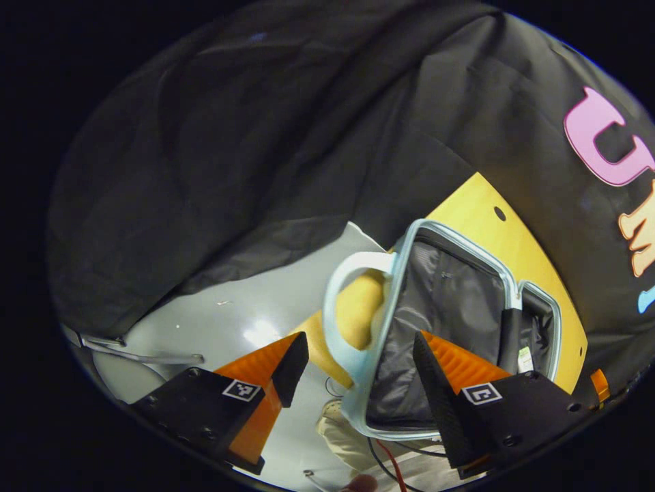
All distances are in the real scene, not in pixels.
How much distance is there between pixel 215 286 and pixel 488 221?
1.075 m

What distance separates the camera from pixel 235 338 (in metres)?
0.827

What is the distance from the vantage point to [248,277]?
951mm

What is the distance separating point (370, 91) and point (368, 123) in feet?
0.504

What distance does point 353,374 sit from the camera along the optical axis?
0.159 m

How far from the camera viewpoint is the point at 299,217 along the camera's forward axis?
825 millimetres

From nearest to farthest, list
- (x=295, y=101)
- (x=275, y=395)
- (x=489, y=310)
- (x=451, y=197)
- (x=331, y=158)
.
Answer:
(x=275, y=395)
(x=489, y=310)
(x=295, y=101)
(x=451, y=197)
(x=331, y=158)

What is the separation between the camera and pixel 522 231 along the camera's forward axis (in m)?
0.474

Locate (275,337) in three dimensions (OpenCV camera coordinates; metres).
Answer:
(-0.245, 0.450, 0.868)

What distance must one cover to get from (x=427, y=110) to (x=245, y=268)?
3.155 ft

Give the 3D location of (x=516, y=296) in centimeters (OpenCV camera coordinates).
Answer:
(28.7, 9.0, 23.4)

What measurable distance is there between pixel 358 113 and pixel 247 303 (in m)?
0.933

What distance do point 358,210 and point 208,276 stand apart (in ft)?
2.604

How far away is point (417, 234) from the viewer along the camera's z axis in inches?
10.04

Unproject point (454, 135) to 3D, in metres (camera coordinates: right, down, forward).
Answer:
(0.389, -0.414, 0.532)

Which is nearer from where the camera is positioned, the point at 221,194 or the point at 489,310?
the point at 489,310

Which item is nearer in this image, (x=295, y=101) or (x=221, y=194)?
(x=295, y=101)

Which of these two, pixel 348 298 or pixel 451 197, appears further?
pixel 451 197

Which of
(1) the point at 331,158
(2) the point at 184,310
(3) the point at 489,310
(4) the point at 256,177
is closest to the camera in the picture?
(3) the point at 489,310

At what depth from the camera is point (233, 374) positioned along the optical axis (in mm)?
77

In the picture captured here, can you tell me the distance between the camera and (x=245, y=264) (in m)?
0.862

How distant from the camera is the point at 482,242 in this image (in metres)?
0.381

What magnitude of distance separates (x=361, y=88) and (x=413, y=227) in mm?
464
